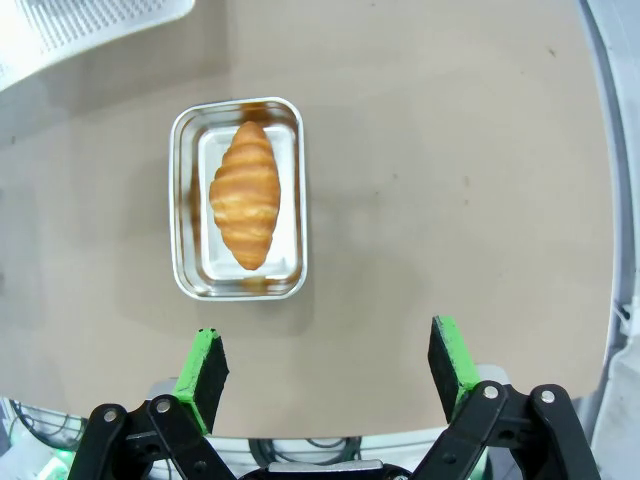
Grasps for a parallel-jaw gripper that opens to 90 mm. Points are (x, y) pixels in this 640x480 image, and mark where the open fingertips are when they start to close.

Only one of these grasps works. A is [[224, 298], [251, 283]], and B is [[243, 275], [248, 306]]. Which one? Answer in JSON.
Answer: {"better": "B", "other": "too_narrow"}

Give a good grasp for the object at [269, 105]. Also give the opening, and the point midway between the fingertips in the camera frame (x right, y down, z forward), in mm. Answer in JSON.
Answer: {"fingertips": [[164, 251], [208, 225]], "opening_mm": 59, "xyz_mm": [-142, -9, 363]}

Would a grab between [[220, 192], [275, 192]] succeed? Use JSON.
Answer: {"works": false, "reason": "too_narrow"}

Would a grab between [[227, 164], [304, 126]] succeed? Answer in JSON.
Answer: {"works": false, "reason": "finger_hits_object"}

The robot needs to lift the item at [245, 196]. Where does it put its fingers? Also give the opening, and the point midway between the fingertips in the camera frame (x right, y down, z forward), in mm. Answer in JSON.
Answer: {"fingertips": [[205, 198], [291, 193]], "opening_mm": 89, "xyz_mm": [-72, -51, 351]}

